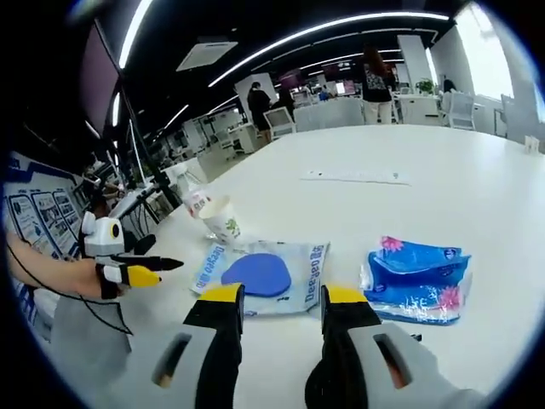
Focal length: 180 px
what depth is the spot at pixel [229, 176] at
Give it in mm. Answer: It's roughly 734 mm from the lens.
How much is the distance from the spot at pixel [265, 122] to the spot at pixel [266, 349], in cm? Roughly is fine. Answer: roughly 346 cm
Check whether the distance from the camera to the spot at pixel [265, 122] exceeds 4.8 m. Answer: No
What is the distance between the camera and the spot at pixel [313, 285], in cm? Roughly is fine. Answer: Maybe 19 cm.
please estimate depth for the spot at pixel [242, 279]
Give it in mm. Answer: It's about 245 mm away.
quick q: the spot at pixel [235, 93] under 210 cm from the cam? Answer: No
